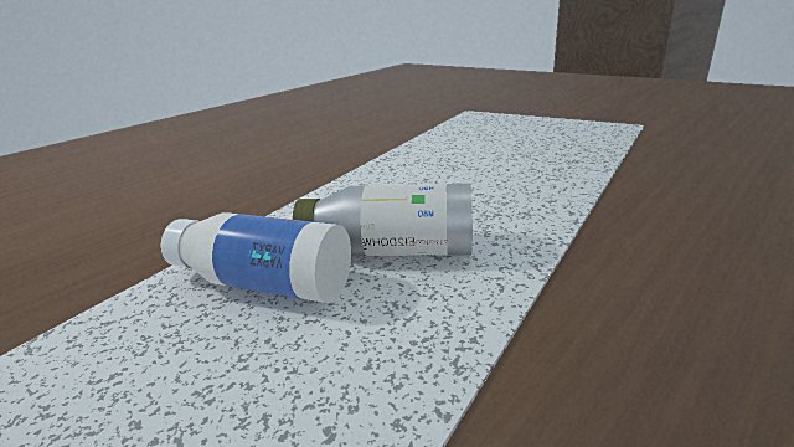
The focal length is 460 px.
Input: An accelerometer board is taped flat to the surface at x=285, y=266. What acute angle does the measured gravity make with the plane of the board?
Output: 22°.
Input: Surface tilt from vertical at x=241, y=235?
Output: 58°.
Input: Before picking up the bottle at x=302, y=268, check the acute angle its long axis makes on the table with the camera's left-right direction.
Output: 19°.
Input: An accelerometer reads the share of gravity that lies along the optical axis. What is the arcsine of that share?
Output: 27°.
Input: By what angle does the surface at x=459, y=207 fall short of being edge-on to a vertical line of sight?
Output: 44°.
